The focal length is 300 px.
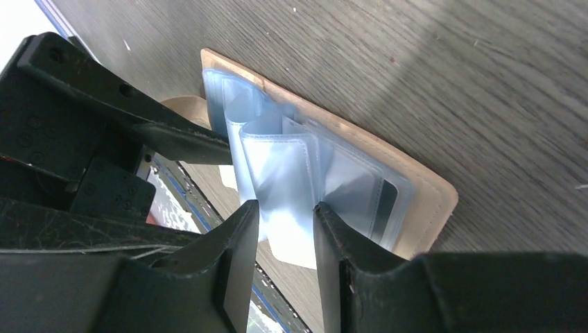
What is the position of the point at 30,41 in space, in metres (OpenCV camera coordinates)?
(-0.123, -0.061, 0.140)

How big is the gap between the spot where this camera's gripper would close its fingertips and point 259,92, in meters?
0.058

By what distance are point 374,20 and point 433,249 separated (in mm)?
90

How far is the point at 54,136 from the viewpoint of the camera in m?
0.149

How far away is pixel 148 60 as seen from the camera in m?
0.262

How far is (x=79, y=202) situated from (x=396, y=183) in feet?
0.530

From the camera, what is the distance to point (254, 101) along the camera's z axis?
0.148m

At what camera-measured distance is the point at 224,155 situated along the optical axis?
0.178 meters

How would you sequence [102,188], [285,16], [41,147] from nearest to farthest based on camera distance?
1. [285,16]
2. [41,147]
3. [102,188]

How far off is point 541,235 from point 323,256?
6.6 centimetres

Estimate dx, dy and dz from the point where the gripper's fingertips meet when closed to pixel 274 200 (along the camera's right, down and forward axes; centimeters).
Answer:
(-0.5, -0.3, 0.6)

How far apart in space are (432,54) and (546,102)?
3.0cm

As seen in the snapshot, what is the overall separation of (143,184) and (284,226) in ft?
0.330

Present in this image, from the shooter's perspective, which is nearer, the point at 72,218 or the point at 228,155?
the point at 72,218

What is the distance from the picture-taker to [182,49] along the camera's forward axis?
0.203 m

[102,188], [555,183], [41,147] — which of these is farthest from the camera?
[102,188]

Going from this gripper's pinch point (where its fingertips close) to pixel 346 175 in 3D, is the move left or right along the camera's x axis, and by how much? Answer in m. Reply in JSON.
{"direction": "right", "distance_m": 0.027}

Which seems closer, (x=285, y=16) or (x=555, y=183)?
(x=555, y=183)

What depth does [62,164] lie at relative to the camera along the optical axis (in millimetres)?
152

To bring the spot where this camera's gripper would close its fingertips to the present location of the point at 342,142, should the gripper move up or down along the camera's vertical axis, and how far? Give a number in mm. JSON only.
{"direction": "up", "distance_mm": 30}

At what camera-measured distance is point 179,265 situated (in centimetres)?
7.0

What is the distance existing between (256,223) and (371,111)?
68 mm

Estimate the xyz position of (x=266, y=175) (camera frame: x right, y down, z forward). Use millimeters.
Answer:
(-12, 2, 148)

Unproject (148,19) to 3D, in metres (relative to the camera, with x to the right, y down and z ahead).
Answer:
(-0.106, -0.112, 0.221)

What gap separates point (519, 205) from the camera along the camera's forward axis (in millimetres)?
88

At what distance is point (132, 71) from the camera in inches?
12.29

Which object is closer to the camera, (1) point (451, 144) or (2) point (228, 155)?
(1) point (451, 144)
